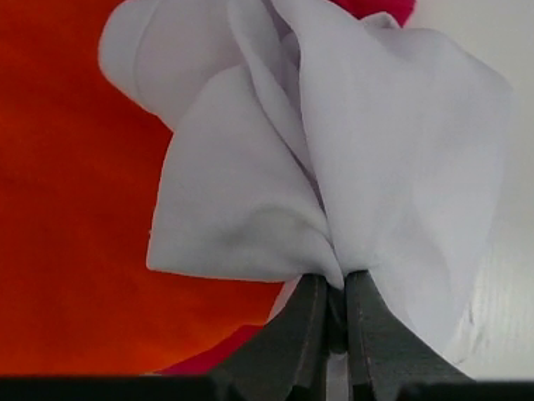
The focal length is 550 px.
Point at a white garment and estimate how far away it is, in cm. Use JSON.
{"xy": [333, 152], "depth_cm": 13.1}
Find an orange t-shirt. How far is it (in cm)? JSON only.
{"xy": [27, 162], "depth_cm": 22.2}
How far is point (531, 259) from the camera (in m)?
0.33
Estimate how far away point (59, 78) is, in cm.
22.3
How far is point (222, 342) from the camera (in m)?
0.26
